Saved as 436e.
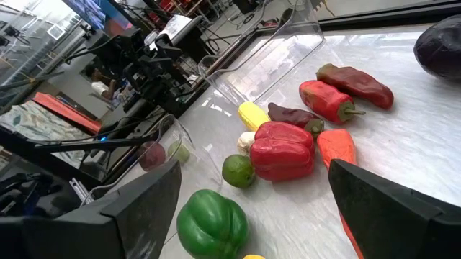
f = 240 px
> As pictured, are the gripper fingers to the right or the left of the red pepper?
left
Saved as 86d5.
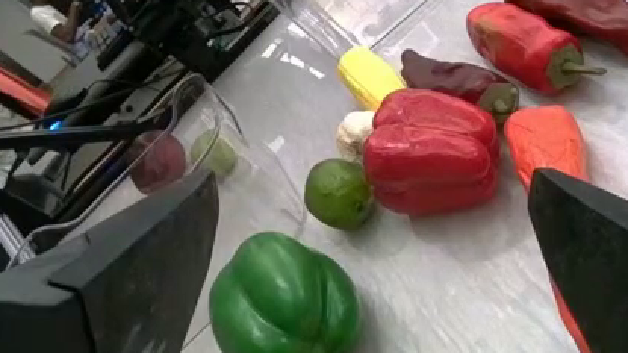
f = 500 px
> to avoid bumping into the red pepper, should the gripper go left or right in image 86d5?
left
